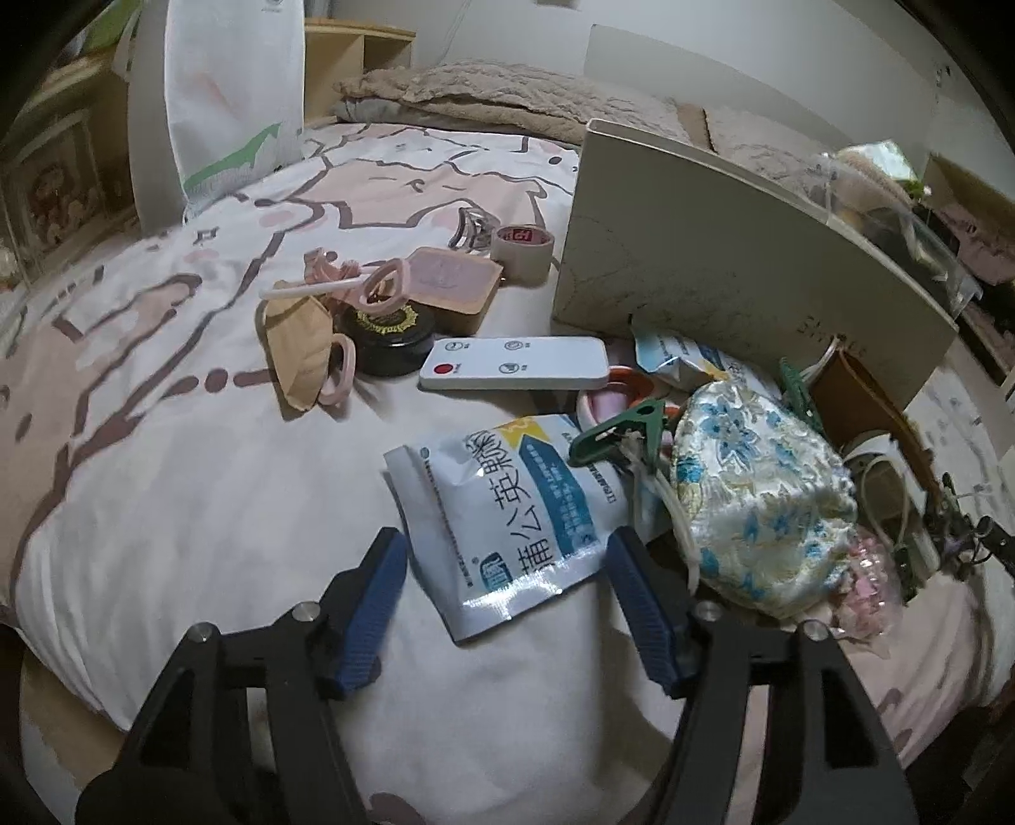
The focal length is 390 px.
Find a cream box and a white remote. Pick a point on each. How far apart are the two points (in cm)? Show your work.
Cream box: at (730, 254), depth: about 16.5 cm
White remote: at (514, 372), depth: about 16.5 cm
Difference across the image: about 13.5 cm
Depth difference = 16.5 - 16.5 = 0.0 cm
Straight-line distance = sqrt(difference across the image^2 + depth difference^2) = sqrt(13.5^2 + 0.0^2) = 13.5 cm
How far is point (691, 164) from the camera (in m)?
0.14
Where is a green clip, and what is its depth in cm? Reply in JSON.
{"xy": [622, 432], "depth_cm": 13.0}
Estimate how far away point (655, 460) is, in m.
0.12
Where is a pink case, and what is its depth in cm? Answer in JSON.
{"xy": [454, 286], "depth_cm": 21.6}
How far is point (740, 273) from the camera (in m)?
0.17
